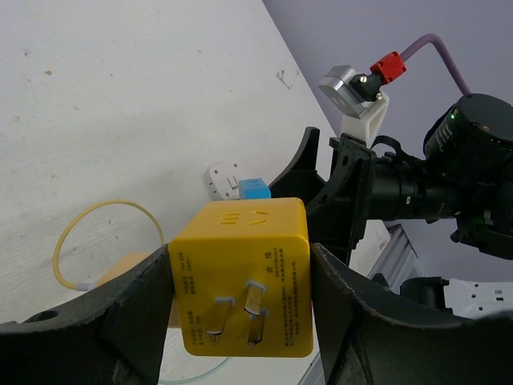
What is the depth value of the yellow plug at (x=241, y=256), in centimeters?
12.7
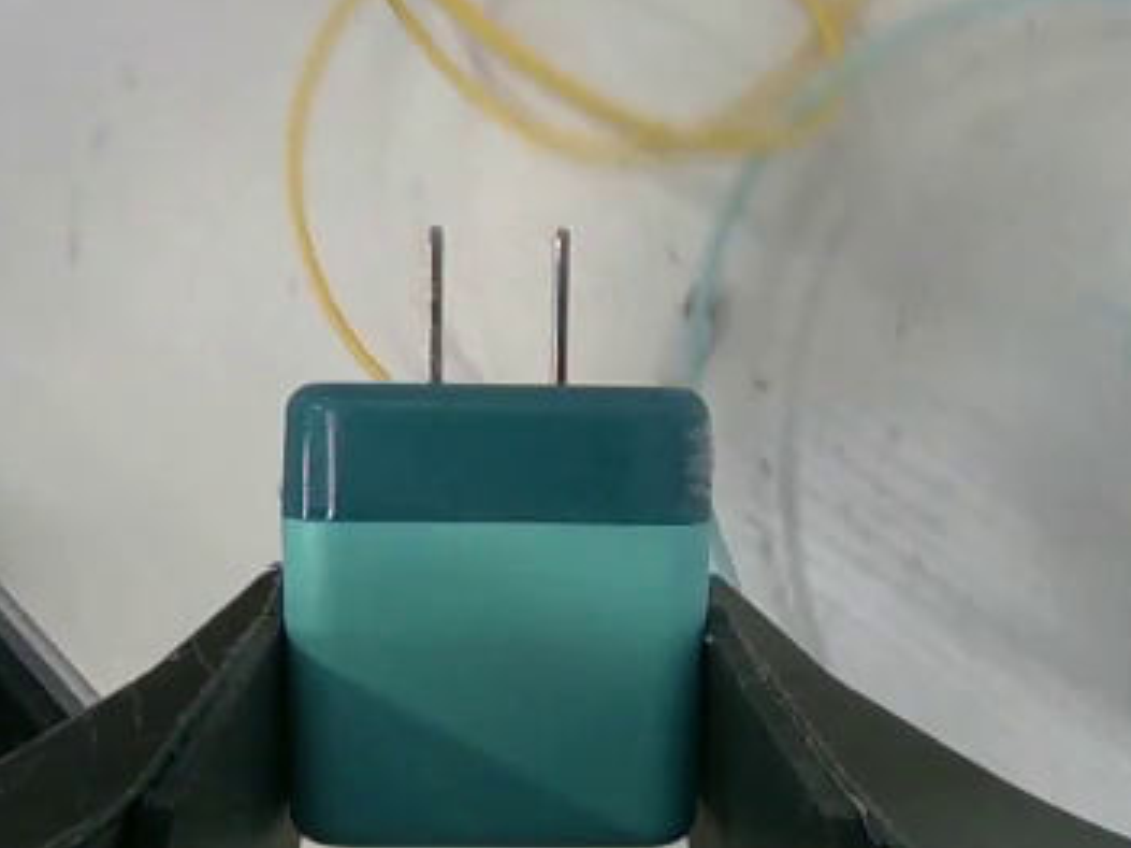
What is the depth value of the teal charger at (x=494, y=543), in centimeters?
12.0
